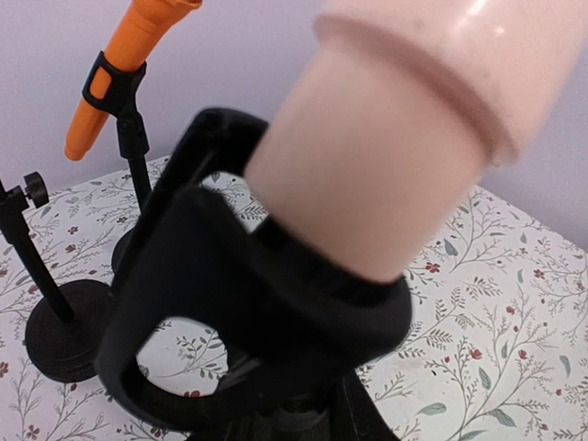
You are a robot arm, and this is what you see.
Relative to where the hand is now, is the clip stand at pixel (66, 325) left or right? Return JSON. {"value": "left"}
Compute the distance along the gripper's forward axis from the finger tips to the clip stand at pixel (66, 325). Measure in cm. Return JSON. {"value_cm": 9.2}
